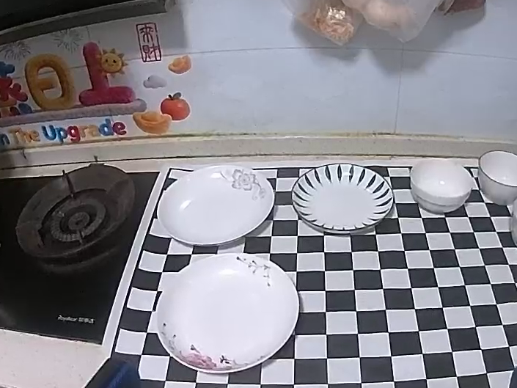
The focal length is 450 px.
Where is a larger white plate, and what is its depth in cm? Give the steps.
Position in the image: (224, 312)
Opposite edges: (155, 313), (298, 313)
Span in the image = 298 - 155 = 143 px
True span ~ 21.2 cm
Depth = focal length * true span / span in the image = 450 * 21.2 / 143 = 66.7 cm
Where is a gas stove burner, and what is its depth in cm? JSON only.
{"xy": [70, 226], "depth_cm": 75.3}
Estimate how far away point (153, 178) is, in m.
0.864
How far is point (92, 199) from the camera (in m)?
0.798
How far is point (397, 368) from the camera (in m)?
0.584
